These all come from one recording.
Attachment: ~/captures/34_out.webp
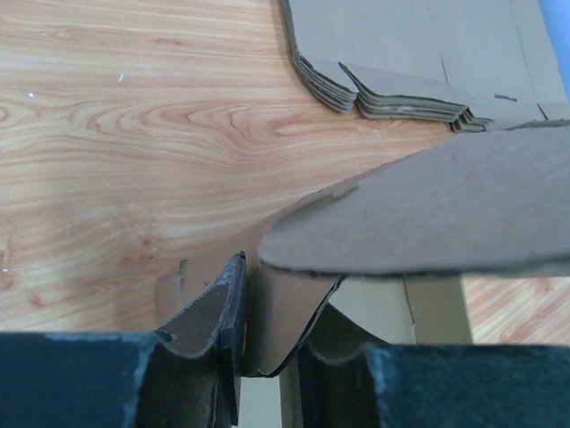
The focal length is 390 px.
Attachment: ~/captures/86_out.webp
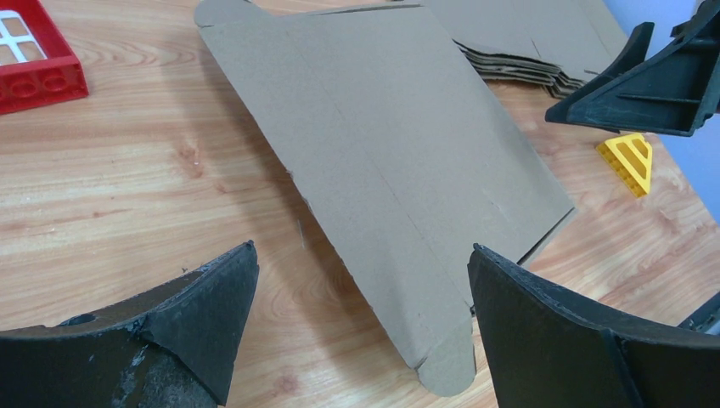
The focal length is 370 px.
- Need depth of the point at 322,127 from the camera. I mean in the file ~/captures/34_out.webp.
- 15.5 in, roughly.
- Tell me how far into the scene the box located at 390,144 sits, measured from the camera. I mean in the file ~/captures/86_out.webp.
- I'd say 10.6 in.
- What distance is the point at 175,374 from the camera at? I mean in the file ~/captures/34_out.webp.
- The point at 175,374 sits about 1.6 in away.
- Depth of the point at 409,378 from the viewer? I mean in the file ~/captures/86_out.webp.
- Roughly 10.6 in from the viewpoint.
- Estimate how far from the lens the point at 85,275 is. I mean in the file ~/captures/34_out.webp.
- Looks like 9.8 in.
